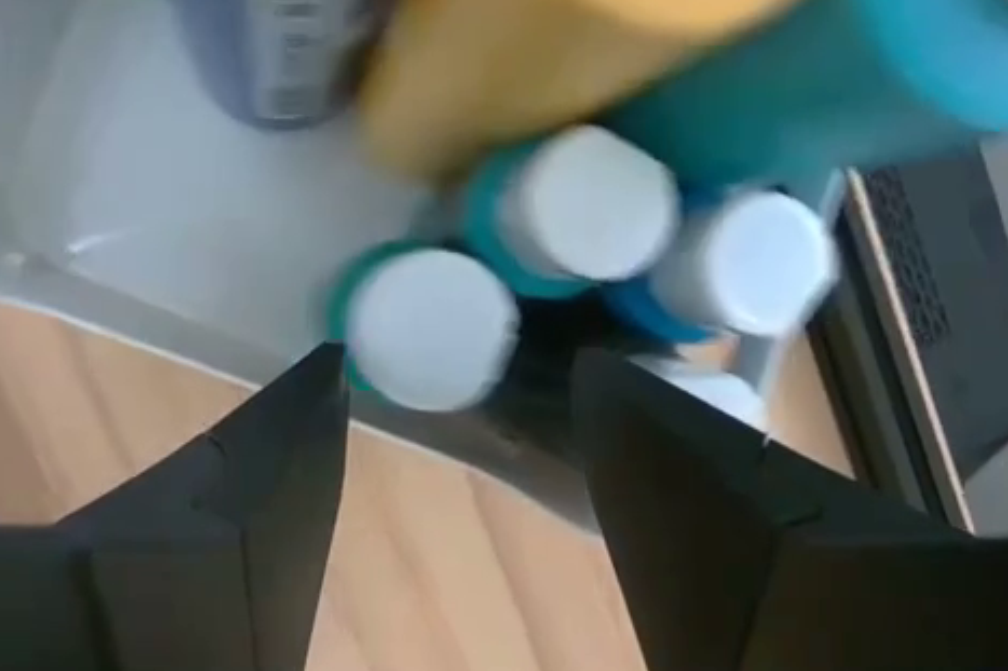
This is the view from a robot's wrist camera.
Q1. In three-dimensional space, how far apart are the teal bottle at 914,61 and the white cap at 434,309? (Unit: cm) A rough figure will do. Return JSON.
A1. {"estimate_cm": 7}

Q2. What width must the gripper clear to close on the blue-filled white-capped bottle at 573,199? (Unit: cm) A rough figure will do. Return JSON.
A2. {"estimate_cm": 3}

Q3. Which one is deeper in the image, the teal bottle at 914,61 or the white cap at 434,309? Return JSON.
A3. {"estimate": "white cap"}

